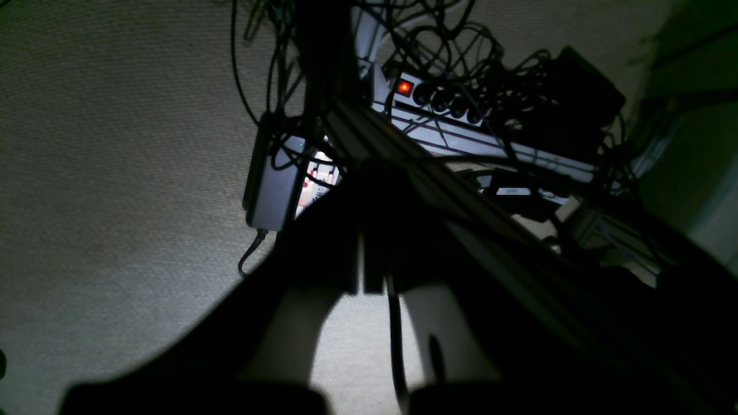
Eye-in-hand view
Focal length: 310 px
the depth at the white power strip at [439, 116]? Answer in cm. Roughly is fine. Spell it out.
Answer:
Sixty-three centimetres
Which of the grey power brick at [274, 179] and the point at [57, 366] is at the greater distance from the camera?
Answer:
The point at [57, 366]
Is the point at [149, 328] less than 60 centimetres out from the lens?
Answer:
No
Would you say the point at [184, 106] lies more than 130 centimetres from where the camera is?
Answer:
No
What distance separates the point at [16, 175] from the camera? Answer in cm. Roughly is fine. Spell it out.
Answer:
Fifty-two centimetres
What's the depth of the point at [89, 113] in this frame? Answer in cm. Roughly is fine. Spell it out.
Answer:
Fifty centimetres
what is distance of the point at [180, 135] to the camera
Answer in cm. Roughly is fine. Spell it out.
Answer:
Fifty-six centimetres
